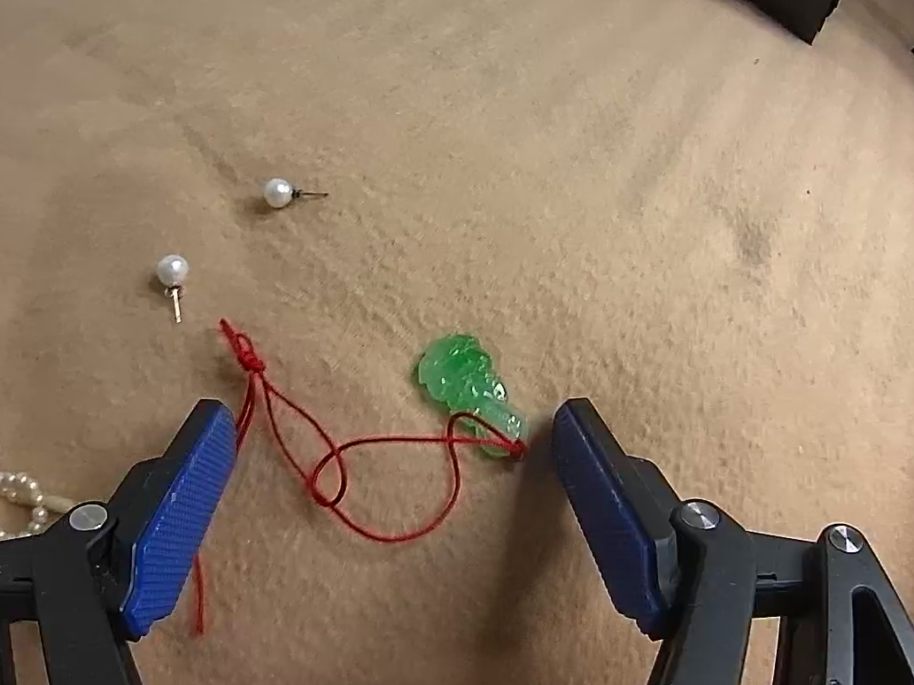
Query: How long is the green jade pendant seen at (x=456, y=368) at its longest point in inches? No need to be exact.
Result: 1
Query: Give me the depth of the green jade pendant seen at (x=456, y=368). Answer in inches. No need to be exact.
Result: 5
